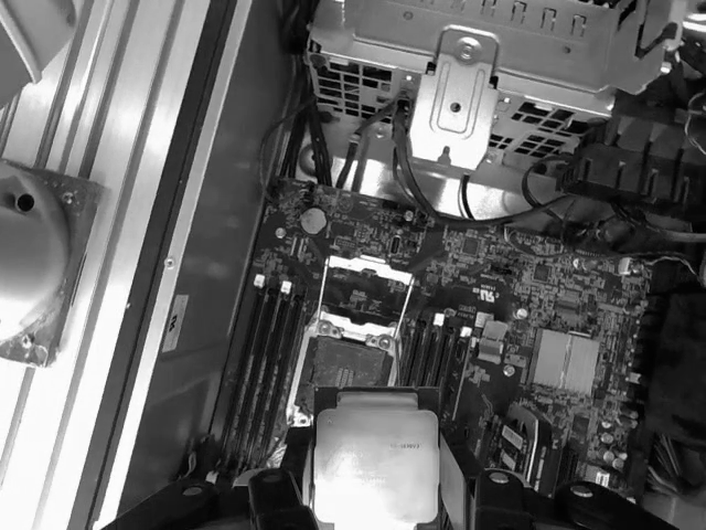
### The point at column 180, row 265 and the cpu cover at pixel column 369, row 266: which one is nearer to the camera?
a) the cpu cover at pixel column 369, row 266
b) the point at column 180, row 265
b

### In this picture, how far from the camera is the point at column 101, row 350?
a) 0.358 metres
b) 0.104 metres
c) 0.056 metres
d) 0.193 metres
a

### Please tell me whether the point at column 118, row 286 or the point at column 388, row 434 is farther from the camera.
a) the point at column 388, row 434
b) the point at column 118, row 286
b

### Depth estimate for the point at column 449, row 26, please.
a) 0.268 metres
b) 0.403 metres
a

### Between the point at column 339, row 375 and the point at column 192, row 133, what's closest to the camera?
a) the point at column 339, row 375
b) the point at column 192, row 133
b

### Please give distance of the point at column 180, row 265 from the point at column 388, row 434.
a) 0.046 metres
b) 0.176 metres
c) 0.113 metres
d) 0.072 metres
c

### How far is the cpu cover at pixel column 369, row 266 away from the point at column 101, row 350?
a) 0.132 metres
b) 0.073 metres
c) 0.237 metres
c

